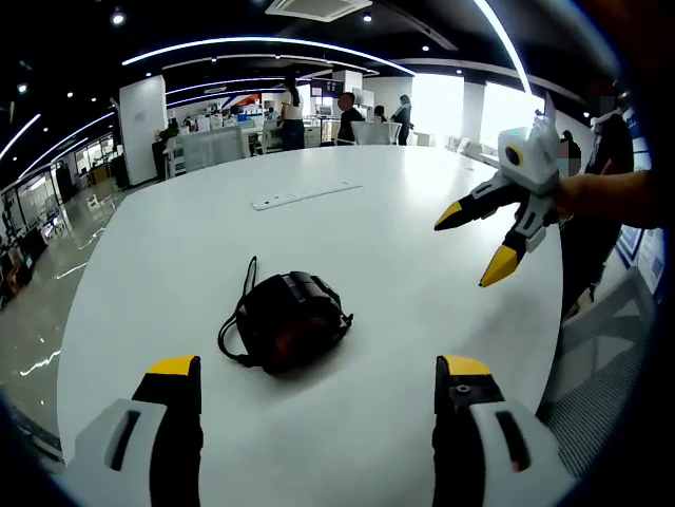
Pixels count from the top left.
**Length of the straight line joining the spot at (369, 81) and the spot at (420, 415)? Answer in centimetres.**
797.0 cm

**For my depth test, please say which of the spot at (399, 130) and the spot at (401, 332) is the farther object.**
The spot at (399, 130)

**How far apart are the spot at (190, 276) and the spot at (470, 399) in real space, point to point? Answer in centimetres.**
33.7 cm

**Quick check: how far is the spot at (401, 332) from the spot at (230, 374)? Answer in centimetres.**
17.9 cm

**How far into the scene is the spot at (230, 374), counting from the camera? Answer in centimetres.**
17.6 cm

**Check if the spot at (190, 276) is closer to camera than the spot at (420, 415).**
No

